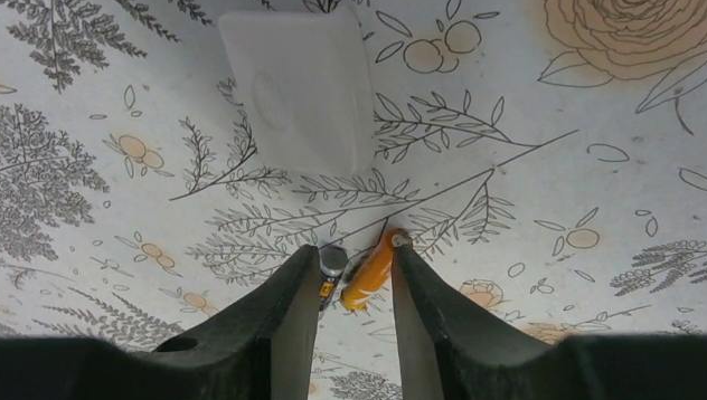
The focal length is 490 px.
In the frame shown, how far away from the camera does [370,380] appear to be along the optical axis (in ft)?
0.82

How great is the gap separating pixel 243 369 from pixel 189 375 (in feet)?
0.06

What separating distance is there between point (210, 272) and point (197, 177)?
5.8cm

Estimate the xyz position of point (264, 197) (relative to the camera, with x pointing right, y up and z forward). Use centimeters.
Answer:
(-3.1, 0.1, 16.8)

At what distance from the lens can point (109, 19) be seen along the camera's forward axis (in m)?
0.13

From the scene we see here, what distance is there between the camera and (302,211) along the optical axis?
16.9 centimetres

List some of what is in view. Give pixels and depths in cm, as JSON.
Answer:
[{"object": "small white cover plate", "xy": [299, 91], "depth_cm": 12.6}]

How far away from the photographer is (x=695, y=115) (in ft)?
0.37

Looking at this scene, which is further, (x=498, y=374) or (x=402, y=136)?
(x=402, y=136)

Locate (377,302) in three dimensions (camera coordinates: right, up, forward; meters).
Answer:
(0.010, -0.042, 0.198)

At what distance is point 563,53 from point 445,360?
79 mm

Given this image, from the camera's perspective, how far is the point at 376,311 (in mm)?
203

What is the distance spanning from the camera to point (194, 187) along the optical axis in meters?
0.17

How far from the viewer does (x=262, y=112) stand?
0.442ft

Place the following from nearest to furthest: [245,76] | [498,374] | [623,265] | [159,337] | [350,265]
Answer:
[498,374] → [245,76] → [623,265] → [350,265] → [159,337]

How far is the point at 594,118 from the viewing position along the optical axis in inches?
4.67

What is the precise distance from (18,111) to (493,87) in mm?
157
